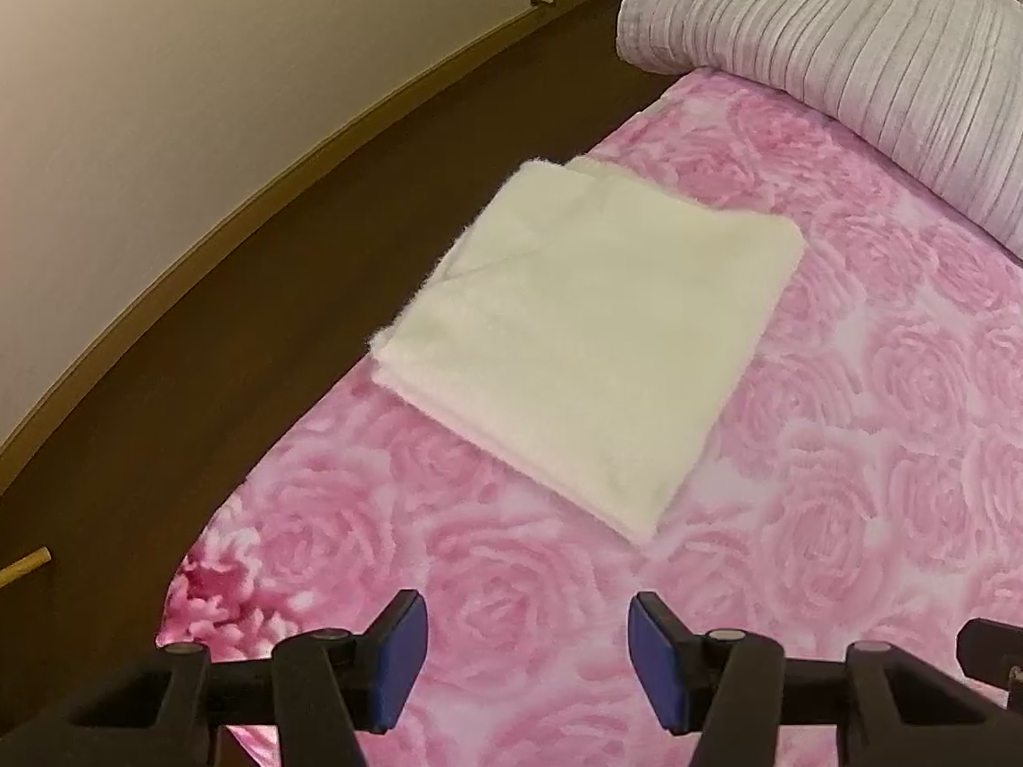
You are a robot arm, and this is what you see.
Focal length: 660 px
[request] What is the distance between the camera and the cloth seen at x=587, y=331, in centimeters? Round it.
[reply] 51 centimeters
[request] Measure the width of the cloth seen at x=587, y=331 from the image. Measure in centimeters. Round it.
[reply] 25 centimeters
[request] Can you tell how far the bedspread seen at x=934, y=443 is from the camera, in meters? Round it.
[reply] 0.49 meters
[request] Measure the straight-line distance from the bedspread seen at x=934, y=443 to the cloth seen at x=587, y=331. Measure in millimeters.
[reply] 320 millimeters
